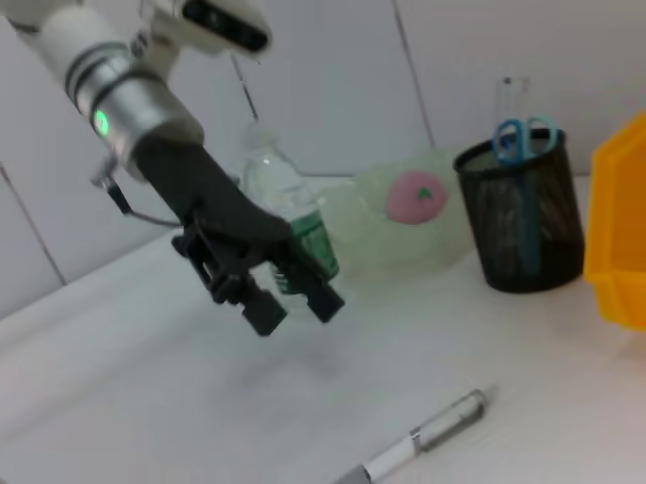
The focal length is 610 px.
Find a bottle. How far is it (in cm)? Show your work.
Position in the image: (275, 186)
Edges: (244, 141), (334, 276)
Size in the image = √((334 - 244)² + (276 - 141)²) = 162 px
Physical size ≈ 14.1 cm
Depth = focal length × physical size / size in the image = 610 × 14.1 / 162 = 53.1 cm
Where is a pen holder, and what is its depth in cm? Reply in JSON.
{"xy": [521, 206], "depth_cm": 44.0}
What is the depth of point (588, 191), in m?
0.598
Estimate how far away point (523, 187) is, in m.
0.431
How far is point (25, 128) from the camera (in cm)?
87.6
